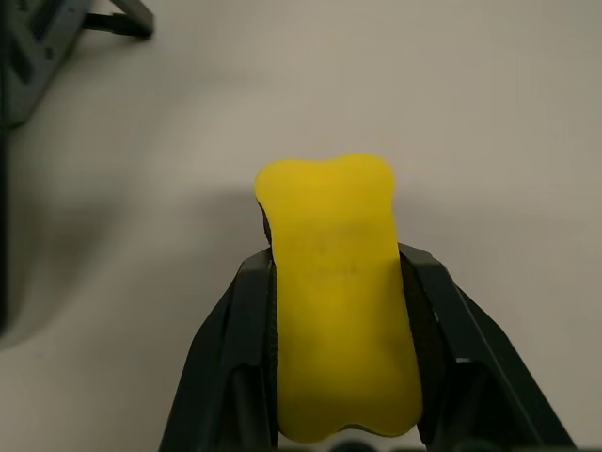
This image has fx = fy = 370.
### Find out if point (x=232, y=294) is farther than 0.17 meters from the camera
No.

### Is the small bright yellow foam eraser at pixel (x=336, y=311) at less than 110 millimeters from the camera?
Yes.

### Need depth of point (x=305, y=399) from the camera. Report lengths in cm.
7.3 centimeters.

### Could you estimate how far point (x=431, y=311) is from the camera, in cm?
6.7 centimeters.

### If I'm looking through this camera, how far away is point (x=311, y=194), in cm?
9.5 centimeters.

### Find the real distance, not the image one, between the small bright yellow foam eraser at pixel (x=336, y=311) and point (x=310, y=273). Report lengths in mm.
10 millimeters.

